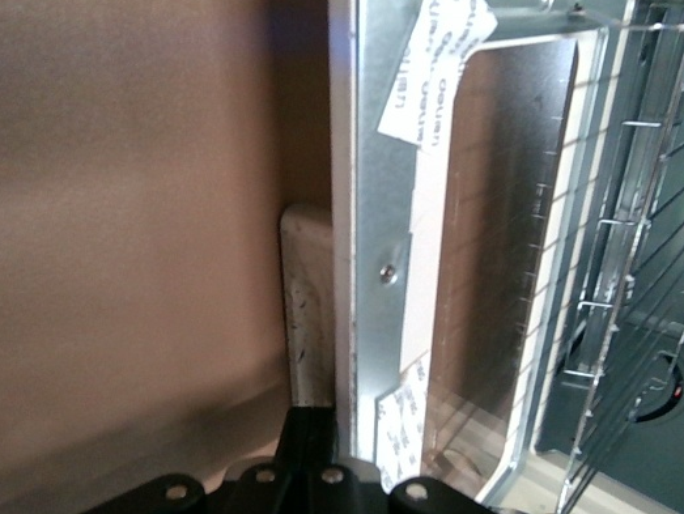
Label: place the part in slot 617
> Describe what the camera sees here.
A plain brown surface fills the left side of the view. To its right is a metal frame around a glass-like panel, with strips of printed white tape stuck to it, and metal wire racks stand at the far right. Part of a black gripper shows at the bottom.
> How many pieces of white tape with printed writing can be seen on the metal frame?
There are two pieces of printed white tape on the frame.
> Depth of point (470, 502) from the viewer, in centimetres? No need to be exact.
10 centimeters
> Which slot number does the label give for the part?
The label gives slot 617.
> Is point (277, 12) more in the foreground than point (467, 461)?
yes
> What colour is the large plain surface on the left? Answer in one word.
Brown
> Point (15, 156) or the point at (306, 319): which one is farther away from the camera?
the point at (306, 319)
